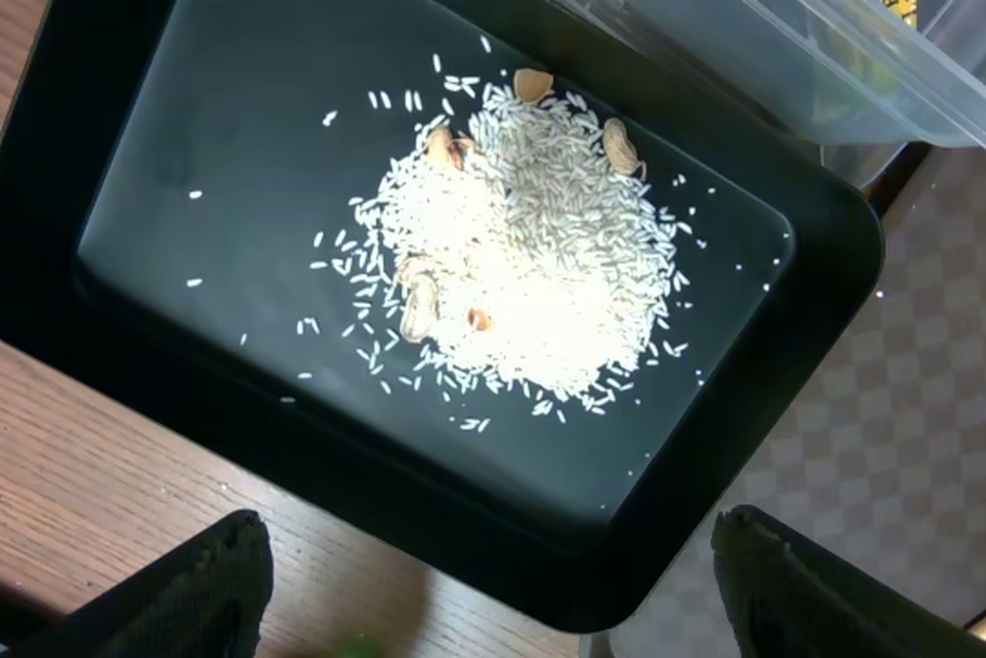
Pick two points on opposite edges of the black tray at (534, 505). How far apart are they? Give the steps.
Actual size ~ 27.3 cm
Opposite edges: (36, 48), (768, 429)
Size in the image = sqrt((768 - 36)**2 + (429 - 48)**2) = 825 px
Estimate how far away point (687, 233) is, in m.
0.227
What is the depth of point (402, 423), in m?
0.248
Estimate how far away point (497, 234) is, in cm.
22.5
